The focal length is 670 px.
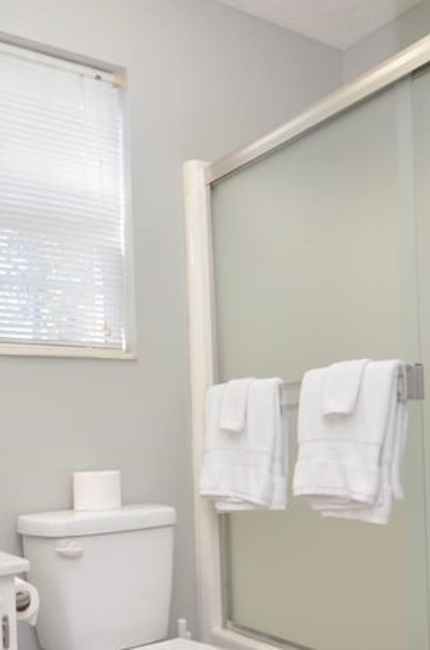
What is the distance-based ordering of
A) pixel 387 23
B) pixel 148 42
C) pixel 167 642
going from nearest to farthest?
1. pixel 167 642
2. pixel 148 42
3. pixel 387 23

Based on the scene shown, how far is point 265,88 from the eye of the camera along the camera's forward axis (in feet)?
8.68

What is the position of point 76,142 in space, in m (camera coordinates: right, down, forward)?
(-0.43, -0.53, 2.14)

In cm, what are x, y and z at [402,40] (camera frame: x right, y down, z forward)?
(63, -96, 272)

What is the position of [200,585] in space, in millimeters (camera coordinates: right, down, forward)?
(-45, 859, 2111)

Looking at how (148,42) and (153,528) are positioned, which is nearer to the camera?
(153,528)

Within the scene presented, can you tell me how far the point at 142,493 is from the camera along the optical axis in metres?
2.04

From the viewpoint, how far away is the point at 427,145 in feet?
6.03

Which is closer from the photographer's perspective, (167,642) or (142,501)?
(167,642)

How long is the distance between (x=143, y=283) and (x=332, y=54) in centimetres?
130

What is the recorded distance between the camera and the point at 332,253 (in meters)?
2.04

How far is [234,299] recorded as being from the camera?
2.26 meters

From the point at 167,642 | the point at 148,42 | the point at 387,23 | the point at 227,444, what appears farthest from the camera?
the point at 387,23

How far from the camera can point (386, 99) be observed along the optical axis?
6.22 feet

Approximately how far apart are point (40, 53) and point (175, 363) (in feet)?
3.28

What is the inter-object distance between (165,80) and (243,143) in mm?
350

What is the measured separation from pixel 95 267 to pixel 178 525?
859 mm

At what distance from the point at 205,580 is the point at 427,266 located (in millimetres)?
1139

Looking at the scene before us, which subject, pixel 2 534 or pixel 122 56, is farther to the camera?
pixel 122 56

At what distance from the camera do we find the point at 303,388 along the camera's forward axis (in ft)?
5.94

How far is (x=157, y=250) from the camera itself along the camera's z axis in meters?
2.24

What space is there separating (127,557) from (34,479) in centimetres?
35

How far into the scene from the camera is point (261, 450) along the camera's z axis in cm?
189
